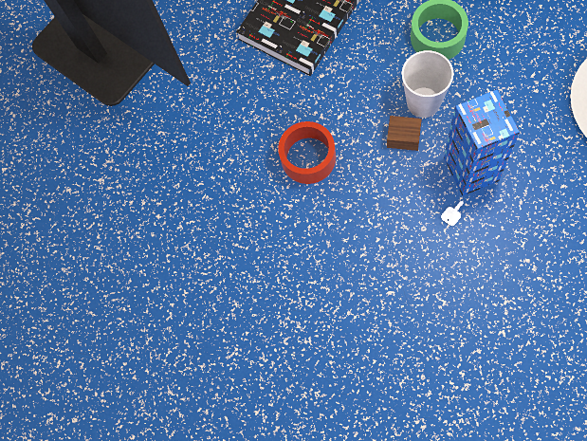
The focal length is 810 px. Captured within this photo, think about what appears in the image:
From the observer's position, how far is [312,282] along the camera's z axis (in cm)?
134.5

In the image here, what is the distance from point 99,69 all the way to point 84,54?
0.04 meters

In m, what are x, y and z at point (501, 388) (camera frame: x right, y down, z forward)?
(0.326, 0.264, 1.265)

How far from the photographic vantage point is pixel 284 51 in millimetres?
1450

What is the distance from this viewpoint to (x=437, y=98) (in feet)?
4.35

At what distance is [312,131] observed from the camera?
4.570 feet

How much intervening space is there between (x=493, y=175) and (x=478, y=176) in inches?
1.66

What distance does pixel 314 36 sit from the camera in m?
1.45

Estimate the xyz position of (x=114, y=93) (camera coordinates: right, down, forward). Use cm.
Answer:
(-32.6, -23.1, 147.5)

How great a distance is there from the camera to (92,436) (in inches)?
51.26

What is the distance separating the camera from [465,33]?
140.3 centimetres

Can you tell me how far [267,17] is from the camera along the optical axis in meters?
1.47

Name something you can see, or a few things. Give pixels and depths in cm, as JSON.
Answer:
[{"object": "book", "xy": [305, 7], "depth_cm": 147.3}, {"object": "key", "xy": [451, 214], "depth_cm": 135.3}, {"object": "block", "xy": [404, 133], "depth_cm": 137.1}]
